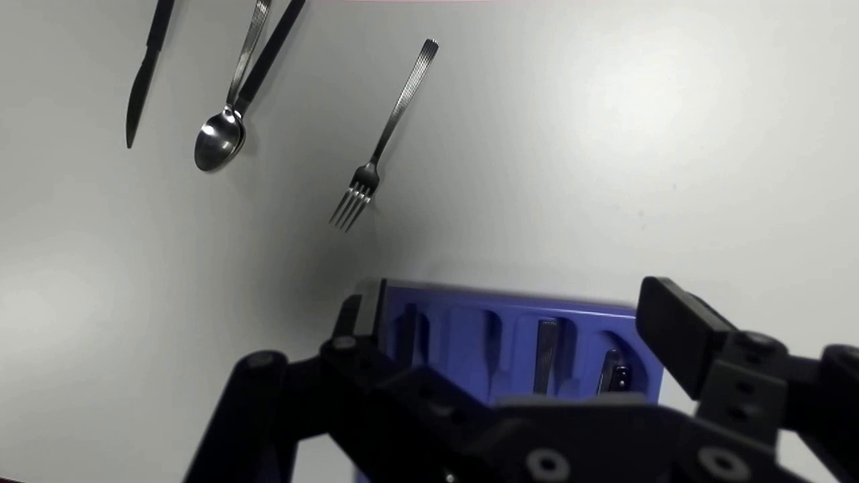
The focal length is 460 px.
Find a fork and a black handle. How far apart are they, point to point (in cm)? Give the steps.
Fork: pixel (365, 180), depth ≈ 45.4 cm
Black handle: pixel (258, 74), depth ≈ 45.8 cm
Difference across the image ≈ 15.1 cm
Depth difference = 45.8 − 45.4 = 0.4 cm
Distance = √(difference across the image² + depth difference²) = √(15.1² + 0.4²) = 15.1 cm
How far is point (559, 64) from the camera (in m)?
0.417
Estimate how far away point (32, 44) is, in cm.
49.6
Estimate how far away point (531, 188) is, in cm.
44.0
